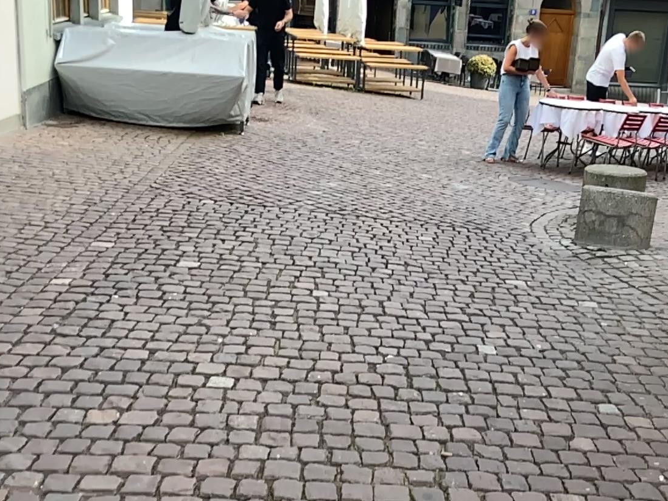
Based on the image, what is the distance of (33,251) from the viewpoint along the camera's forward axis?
507 cm

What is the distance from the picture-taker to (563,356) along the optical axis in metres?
4.06

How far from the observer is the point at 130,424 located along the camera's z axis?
312cm

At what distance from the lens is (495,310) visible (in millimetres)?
4684

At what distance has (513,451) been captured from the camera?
308cm

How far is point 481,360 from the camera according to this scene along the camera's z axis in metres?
3.94

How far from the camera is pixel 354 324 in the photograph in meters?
4.29

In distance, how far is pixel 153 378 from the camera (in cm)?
350

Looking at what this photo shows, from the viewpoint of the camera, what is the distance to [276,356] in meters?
3.81
